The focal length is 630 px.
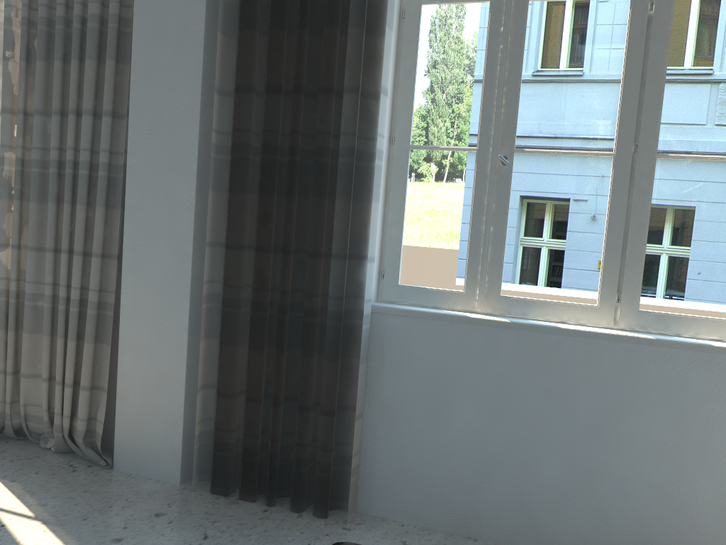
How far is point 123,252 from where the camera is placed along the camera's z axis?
2.93 meters

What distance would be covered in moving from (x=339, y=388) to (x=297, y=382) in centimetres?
22

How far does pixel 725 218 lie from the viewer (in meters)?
2.35

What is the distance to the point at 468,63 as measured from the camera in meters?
2.61

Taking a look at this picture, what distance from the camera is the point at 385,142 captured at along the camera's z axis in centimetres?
267

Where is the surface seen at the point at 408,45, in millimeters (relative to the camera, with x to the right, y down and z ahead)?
(192, -1002, 2677)

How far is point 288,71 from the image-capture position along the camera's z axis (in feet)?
8.86

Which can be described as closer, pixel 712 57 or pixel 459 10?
pixel 712 57

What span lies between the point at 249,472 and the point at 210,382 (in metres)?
0.45

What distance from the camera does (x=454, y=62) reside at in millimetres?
2626

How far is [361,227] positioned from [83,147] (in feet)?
4.62

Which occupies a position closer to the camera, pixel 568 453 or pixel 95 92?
pixel 568 453

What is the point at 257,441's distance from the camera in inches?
108

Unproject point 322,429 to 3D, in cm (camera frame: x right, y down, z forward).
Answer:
(-17, 63, 265)

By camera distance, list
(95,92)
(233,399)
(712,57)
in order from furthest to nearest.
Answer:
(95,92)
(233,399)
(712,57)

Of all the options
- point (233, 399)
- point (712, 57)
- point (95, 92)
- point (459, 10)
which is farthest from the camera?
point (95, 92)

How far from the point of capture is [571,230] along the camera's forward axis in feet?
8.27

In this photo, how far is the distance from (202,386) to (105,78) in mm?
1499

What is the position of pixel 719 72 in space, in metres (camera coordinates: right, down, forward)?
(1.32, -0.77, 2.33)

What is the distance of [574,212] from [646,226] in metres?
0.27

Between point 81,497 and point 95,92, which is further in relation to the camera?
point 95,92

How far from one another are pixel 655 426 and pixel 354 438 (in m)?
1.17

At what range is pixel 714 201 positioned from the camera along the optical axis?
2356 millimetres
